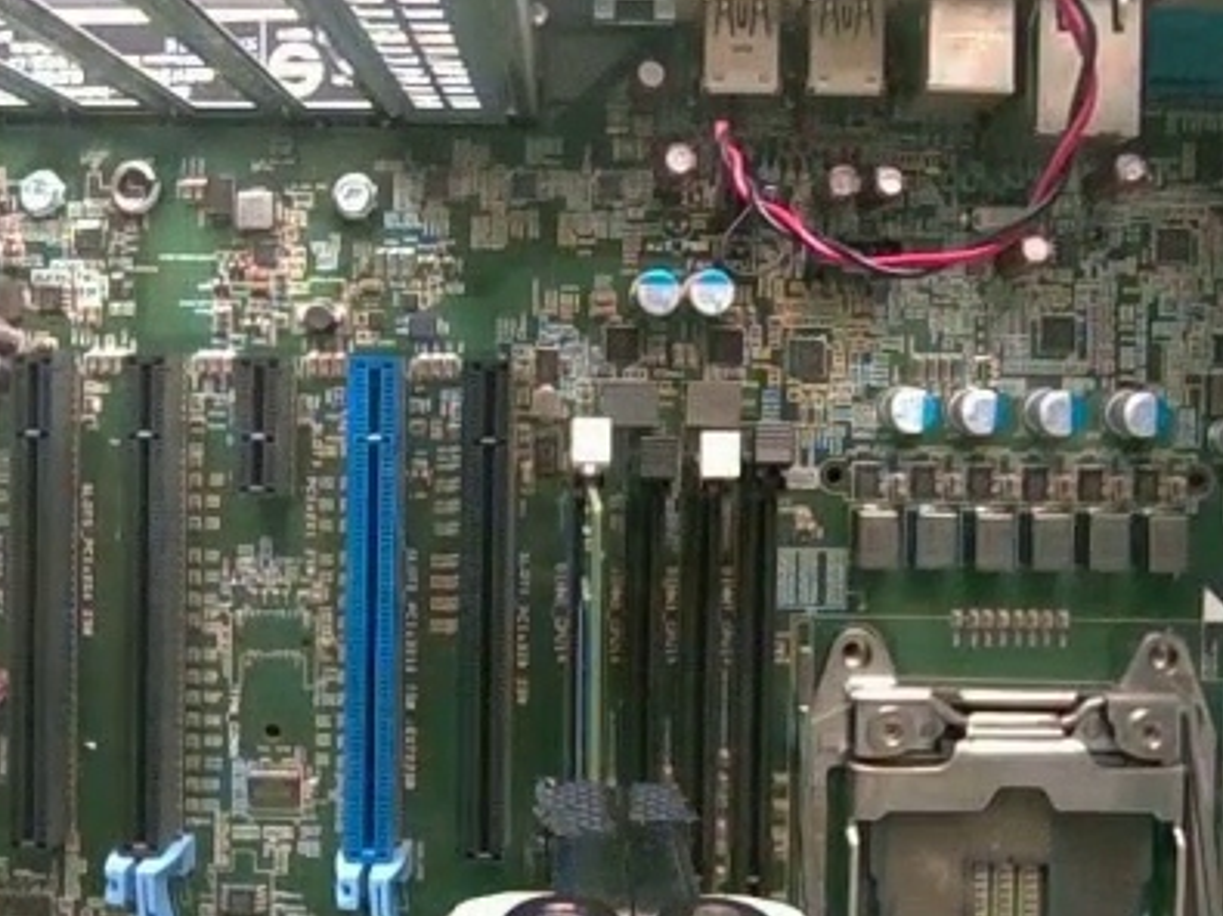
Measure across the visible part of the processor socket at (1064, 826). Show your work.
Physical span ≈ 7.5 cm
Edges: (804, 821), (1219, 829)
Apparent span = √((1219 − 804)² + (829 − 821)²) = 415 px
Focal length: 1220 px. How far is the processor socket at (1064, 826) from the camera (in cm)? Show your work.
Depth = focal length × physical span ÷ apparent span = 1220 × 7.5 ÷ 415 = 22.0 cm
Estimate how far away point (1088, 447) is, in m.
0.224
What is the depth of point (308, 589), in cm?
22.7
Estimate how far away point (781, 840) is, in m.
0.224
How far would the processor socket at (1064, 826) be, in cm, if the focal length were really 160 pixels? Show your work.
Depth = focal length × physical span ÷ apparent span = 160 × 7.5 ÷ 415 = 2.9 cm
